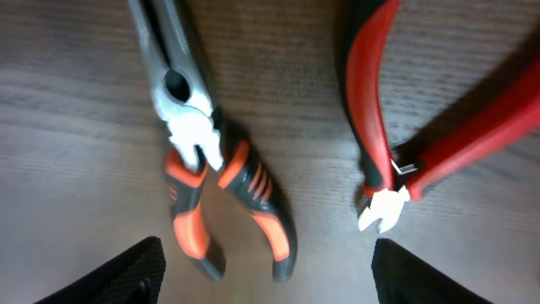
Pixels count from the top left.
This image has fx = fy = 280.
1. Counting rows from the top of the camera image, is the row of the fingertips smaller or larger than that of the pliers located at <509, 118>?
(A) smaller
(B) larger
(B)
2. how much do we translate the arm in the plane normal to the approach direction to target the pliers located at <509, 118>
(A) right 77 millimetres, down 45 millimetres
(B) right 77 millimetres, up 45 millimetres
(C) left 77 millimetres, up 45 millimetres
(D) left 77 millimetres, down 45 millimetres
(B)
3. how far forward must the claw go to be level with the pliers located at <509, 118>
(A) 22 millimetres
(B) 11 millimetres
(B)
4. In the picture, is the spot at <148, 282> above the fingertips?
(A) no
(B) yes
(A)
